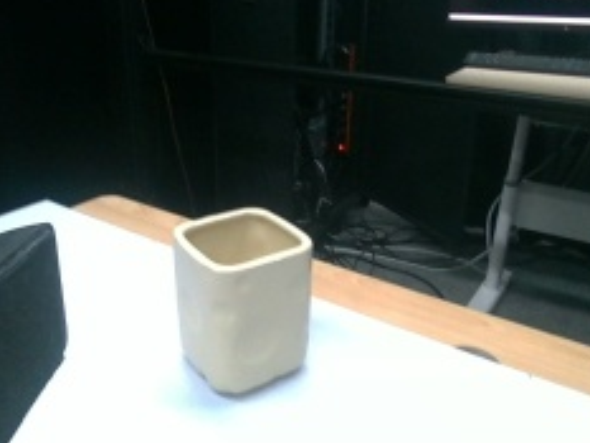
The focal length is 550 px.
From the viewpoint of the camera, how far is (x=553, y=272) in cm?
195.4

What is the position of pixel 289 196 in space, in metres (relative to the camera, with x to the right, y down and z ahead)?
(-0.018, -0.083, 1.782)

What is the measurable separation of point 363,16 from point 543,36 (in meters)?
0.707

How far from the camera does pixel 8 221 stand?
65.6cm

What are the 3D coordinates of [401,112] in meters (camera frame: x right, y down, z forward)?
(0.389, -0.401, 2.035)

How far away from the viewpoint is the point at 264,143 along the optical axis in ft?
5.623

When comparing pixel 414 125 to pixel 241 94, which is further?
pixel 414 125

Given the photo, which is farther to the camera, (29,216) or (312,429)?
(29,216)

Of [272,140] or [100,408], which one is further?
[272,140]

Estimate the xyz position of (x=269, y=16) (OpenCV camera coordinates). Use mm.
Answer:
(-74, -589, 1559)

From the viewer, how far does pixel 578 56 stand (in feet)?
5.411

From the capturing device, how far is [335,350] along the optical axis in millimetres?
452

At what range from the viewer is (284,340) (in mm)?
395

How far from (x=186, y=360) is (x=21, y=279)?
369 mm

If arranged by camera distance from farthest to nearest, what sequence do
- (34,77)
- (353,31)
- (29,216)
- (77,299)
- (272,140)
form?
(353,31) → (272,140) → (34,77) → (29,216) → (77,299)

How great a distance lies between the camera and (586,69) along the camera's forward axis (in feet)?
4.332

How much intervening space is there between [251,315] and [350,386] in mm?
102

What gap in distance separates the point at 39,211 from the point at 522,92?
0.895 m

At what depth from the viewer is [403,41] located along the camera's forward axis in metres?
2.059

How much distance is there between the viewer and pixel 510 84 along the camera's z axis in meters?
1.207

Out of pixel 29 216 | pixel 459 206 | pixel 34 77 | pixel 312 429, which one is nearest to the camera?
pixel 312 429

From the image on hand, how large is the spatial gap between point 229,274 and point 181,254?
5.1 centimetres

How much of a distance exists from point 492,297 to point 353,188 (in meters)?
0.854
